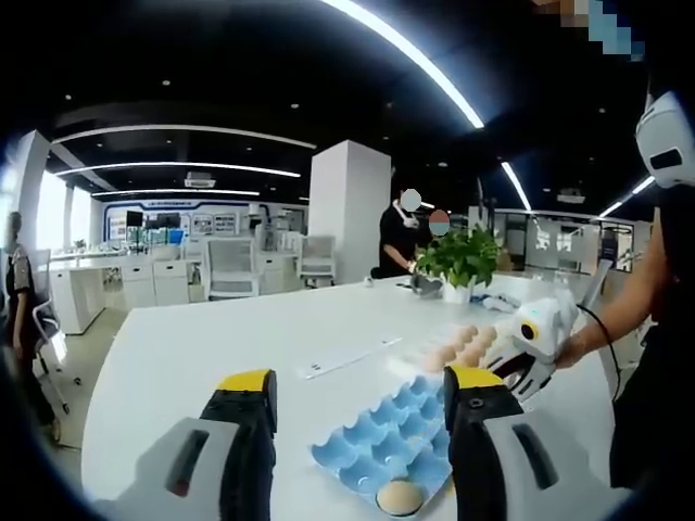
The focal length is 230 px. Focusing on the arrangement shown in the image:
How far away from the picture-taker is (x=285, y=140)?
135.71 inches

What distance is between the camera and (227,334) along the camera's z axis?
52.3cm

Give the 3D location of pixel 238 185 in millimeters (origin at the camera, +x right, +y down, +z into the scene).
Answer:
(-3381, -2272, 5720)

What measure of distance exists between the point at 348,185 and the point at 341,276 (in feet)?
4.62

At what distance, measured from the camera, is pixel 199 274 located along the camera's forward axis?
84.64 inches

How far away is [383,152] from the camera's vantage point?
150.52 inches

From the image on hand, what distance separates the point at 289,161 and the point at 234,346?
4993 mm

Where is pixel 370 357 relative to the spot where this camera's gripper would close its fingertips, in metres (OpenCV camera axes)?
(0.036, 0.156, 0.354)

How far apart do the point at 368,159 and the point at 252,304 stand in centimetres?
342.6

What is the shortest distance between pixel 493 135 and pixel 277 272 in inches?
143.26

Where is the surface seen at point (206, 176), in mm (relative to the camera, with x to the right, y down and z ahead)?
(-4089, -2405, 5004)

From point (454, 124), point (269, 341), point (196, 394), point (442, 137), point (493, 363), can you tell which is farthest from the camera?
point (442, 137)

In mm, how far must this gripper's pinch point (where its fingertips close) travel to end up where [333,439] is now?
184

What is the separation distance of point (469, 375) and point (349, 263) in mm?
3435

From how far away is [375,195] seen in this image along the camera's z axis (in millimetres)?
3724

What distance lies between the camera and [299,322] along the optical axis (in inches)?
26.20

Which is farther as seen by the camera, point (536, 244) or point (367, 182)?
point (536, 244)

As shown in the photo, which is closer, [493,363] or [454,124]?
[493,363]

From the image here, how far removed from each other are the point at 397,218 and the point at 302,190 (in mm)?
4943

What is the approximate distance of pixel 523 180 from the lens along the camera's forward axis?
12.620 feet

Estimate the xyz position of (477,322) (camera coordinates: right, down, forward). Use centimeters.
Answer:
(40.4, 19.6, 67.2)

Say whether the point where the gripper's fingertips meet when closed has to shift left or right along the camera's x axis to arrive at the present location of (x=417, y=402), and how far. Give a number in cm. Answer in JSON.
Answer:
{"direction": "right", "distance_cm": 9.4}

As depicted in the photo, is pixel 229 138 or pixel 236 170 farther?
pixel 236 170

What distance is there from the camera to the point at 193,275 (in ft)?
6.85

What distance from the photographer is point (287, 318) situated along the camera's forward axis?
2.270 ft

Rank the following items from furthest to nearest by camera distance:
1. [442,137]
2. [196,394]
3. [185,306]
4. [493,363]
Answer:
[442,137], [185,306], [196,394], [493,363]

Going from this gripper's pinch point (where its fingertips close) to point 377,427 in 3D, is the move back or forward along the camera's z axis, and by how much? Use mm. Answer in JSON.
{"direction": "forward", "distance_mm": 117}
